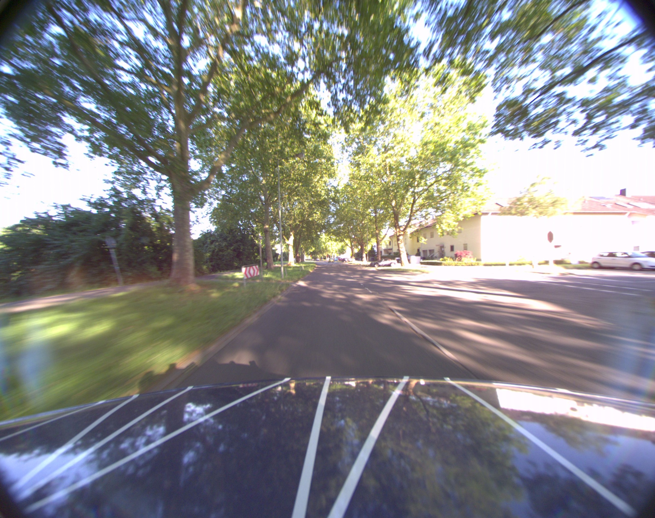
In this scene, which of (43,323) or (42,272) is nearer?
(43,323)

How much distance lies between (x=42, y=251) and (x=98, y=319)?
1369 cm

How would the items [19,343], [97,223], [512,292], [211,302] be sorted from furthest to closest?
1. [97,223]
2. [512,292]
3. [211,302]
4. [19,343]

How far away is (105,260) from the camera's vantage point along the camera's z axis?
48.2ft

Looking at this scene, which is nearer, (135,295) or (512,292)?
(135,295)

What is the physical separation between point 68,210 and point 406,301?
23.5 meters

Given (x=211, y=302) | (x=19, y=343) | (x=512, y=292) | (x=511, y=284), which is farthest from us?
(x=511, y=284)

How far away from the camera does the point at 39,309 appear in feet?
23.5

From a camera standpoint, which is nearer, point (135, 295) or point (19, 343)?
point (19, 343)

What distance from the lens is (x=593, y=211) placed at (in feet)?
97.9

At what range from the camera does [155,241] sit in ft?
56.6

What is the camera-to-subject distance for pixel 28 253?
13.0m

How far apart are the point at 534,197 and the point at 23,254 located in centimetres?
3230

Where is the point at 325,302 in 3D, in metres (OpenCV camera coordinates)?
(-0.13, 1.55, 8.71)

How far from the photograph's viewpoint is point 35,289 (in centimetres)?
1249

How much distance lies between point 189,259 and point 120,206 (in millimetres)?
11024

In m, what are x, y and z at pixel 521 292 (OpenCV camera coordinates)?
(8.19, 1.31, 9.75)

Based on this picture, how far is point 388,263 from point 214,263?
2267cm

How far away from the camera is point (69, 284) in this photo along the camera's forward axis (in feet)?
43.3

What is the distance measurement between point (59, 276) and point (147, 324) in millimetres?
12969

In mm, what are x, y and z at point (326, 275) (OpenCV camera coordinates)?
(-172, 1275, 21155)

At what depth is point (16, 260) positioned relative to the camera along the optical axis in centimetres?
1234

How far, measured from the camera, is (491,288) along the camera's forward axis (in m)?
11.1
